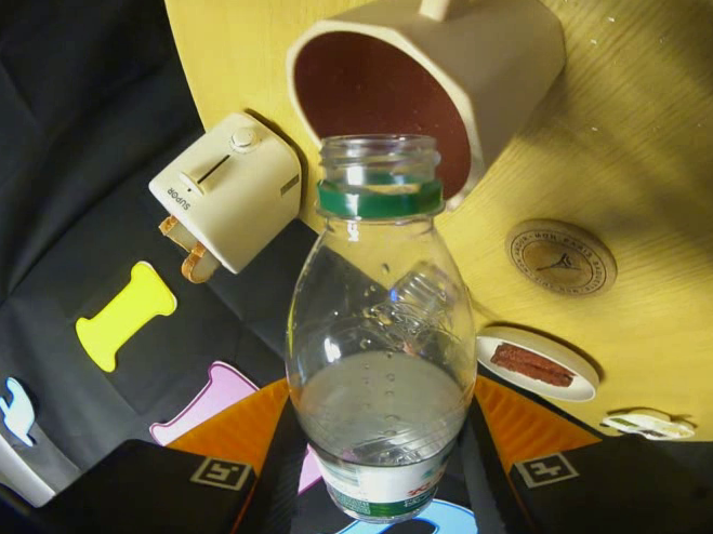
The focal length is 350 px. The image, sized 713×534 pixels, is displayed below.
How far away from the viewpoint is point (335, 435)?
0.322 feet

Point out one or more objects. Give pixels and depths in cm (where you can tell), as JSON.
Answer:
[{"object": "cream toaster", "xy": [228, 190], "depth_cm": 35.3}, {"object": "small white plate", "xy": [537, 364]}, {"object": "round wooden coaster", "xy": [562, 257], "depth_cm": 24.7}, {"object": "clear plastic bottle", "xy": [381, 331]}, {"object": "cream cup", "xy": [443, 67], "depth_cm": 7.4}]

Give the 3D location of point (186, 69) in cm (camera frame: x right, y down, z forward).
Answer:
(-24.9, -30.8, 38.1)

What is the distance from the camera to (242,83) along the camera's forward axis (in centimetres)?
32.9

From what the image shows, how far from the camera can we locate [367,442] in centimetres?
9.6

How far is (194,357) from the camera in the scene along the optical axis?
2.051ft

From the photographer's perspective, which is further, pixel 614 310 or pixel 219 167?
pixel 219 167

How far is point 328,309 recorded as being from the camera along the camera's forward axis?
92 millimetres

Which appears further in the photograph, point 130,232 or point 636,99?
point 130,232

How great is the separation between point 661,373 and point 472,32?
1.517ft

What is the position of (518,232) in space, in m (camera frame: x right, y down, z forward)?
(0.129, -0.030, 0.261)

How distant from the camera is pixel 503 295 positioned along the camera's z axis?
384mm

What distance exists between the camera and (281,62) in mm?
253

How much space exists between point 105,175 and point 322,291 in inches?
37.39

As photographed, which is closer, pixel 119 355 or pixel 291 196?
pixel 291 196

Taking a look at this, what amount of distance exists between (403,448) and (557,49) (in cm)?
18.1

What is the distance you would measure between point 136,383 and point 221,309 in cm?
28.5

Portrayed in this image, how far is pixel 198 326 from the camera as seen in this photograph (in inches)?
25.38
